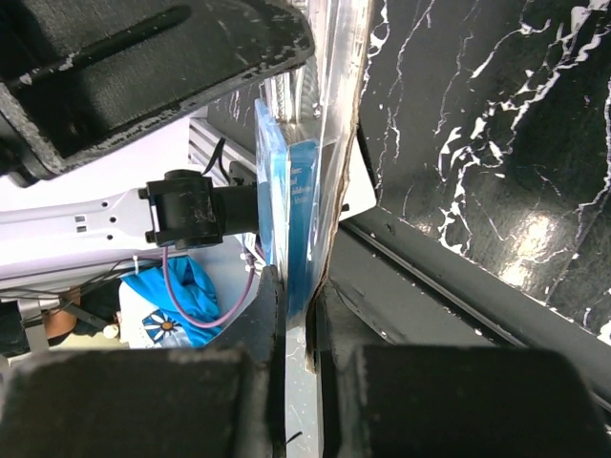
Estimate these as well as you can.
[request] Which is closer to where the photo was taken from, pixel (355, 77) or pixel (268, 348)?
[reply] pixel (268, 348)
[request] How much further away from here is pixel (139, 197) than pixel (592, 334)? (Unit: cm) A rough figure will do.
[reply] 19 cm
[request] So how far is pixel (351, 336) from pixel (495, 324)? (Unit: cm) A rough figure will do.
[reply] 22 cm
[request] Relative to the camera, is pixel (351, 336) farther off than pixel (495, 324)?
[reply] no
